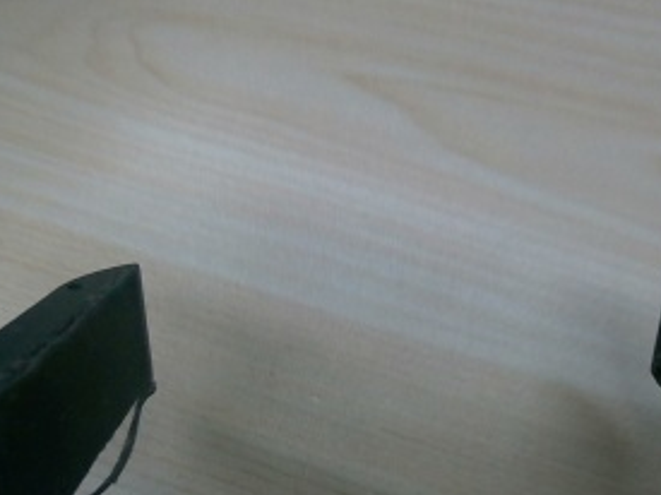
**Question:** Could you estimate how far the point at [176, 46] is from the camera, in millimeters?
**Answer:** 159 mm

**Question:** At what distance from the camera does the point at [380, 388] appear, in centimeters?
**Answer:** 10.8 cm

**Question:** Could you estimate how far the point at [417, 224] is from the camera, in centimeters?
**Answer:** 12.6 cm

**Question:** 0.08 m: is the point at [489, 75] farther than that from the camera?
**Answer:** yes

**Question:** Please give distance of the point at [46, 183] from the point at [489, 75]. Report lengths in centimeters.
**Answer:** 12.4 cm

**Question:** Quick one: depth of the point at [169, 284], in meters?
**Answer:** 0.122 m

